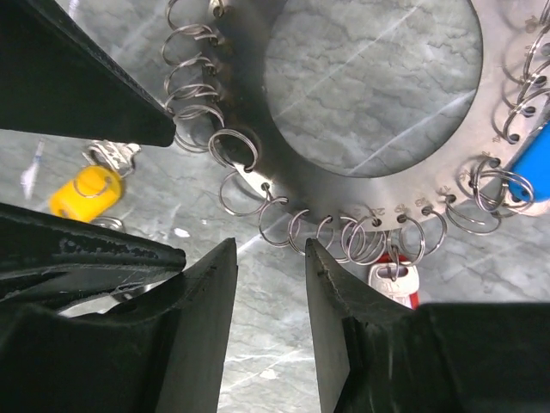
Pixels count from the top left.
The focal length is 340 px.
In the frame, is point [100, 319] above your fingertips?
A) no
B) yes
A) no
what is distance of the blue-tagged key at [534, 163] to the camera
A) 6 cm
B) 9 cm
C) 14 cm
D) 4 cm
C) 14 cm
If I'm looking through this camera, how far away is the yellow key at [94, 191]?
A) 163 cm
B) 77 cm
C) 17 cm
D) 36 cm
C) 17 cm
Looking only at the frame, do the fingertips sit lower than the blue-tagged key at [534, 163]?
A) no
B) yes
B) yes
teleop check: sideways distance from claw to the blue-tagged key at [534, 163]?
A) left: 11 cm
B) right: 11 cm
B) right: 11 cm
